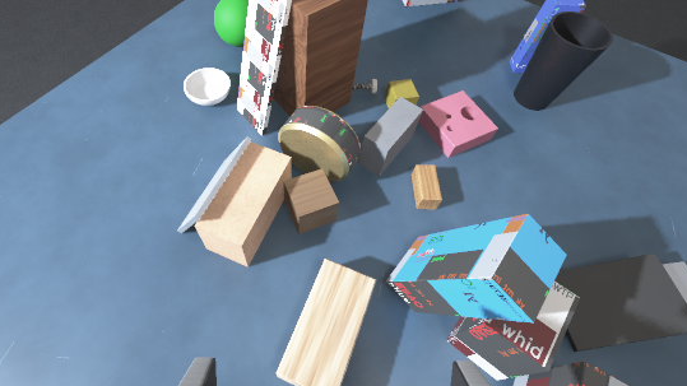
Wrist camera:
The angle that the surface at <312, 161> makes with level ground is 90°.
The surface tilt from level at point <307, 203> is 0°.
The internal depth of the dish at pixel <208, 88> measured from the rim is 16 millimeters.
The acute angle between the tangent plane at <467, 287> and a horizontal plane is 90°.
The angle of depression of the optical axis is 60°.
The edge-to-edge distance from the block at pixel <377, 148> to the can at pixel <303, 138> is 12 millimeters.
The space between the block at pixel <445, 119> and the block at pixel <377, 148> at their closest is 23 millimeters.
